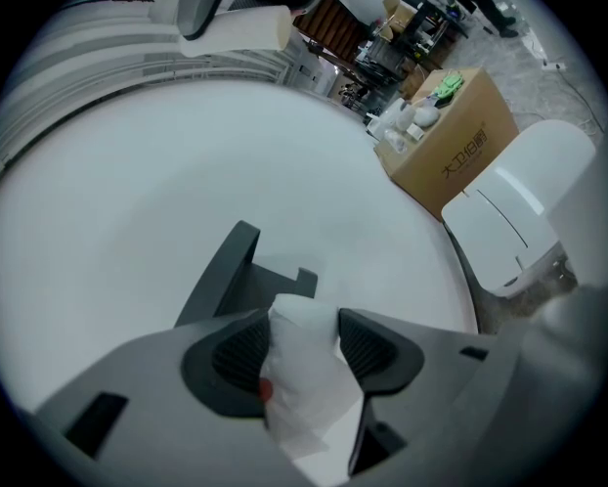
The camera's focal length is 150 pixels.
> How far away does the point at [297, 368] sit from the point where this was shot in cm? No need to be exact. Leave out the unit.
7
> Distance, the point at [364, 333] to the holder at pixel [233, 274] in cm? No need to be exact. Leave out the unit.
9
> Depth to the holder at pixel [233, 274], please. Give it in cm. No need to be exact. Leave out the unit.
10
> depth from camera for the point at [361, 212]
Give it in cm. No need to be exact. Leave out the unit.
38
